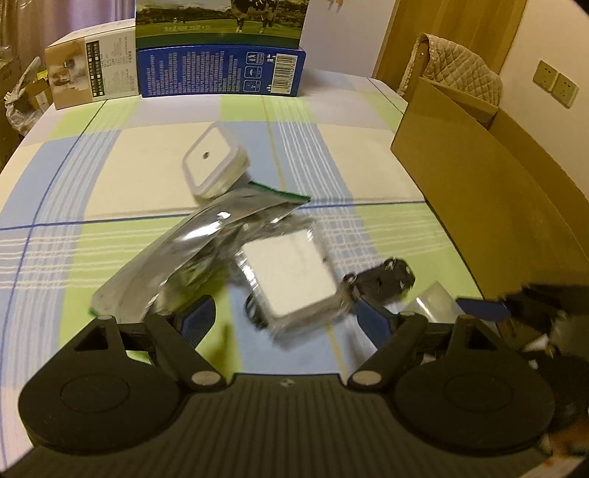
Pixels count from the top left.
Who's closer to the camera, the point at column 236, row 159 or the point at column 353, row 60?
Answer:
point at column 236, row 159
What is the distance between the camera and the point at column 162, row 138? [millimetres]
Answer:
325
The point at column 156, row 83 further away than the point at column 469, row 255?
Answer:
Yep
